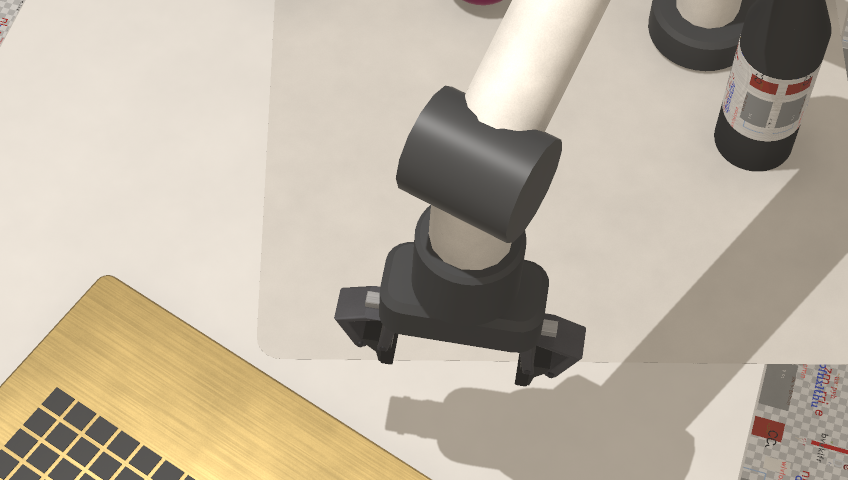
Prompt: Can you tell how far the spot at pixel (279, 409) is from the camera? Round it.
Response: 125 cm.

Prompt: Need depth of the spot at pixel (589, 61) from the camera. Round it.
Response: 142 cm.

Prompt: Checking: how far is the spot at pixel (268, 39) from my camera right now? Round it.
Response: 143 cm.

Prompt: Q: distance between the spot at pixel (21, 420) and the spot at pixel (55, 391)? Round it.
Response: 3 cm.

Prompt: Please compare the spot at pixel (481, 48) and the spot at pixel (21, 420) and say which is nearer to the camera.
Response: The spot at pixel (21, 420).

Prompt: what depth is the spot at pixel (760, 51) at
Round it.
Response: 126 cm.

